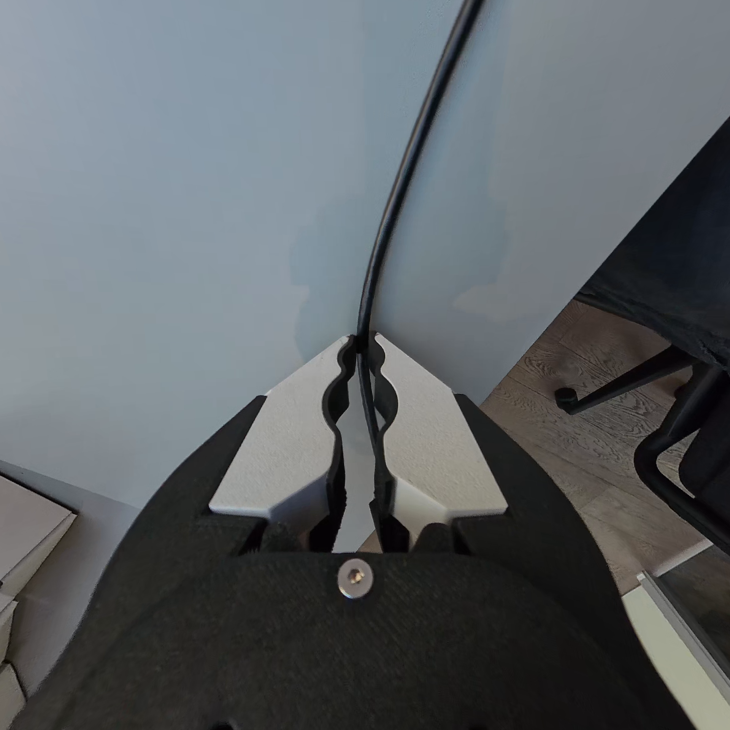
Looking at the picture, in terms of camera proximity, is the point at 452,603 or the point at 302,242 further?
the point at 302,242

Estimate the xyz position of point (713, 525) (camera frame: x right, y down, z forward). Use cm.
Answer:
(56.0, 25.8, 49.3)

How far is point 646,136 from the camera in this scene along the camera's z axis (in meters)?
0.12

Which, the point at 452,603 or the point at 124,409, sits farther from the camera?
the point at 124,409

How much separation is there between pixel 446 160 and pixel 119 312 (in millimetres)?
168

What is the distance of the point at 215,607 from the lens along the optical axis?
47 mm

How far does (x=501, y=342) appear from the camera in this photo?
154 millimetres

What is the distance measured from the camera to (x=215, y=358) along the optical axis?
16.4cm

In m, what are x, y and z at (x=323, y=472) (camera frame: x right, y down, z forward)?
(-0.010, 0.025, 0.072)

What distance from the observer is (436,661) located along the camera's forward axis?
0.04 meters

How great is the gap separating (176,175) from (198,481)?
12.6 cm

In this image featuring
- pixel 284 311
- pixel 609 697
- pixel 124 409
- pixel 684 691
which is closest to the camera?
pixel 609 697

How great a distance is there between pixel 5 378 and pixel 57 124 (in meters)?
0.14

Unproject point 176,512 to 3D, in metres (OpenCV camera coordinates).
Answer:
(-0.039, 0.031, 0.064)

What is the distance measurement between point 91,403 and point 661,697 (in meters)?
0.24

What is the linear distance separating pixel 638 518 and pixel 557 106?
171.3cm

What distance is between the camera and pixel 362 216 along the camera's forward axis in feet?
0.43

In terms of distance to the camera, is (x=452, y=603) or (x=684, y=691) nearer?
(x=452, y=603)

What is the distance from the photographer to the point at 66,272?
5.74 inches

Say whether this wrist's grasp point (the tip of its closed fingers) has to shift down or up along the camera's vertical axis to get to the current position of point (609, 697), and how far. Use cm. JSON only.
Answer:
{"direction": "down", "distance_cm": 5.7}

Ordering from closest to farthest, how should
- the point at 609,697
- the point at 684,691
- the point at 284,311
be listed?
the point at 609,697 < the point at 284,311 < the point at 684,691

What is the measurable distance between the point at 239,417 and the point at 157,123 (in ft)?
0.40

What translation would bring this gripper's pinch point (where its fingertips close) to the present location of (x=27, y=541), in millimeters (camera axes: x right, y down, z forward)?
(-223, 132, 50)

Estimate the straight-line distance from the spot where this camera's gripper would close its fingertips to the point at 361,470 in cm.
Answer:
9.1

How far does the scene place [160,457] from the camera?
7.73 inches

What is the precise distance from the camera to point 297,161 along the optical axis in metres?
0.12

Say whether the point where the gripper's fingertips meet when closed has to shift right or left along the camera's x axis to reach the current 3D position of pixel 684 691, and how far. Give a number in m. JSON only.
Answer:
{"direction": "right", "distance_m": 1.210}
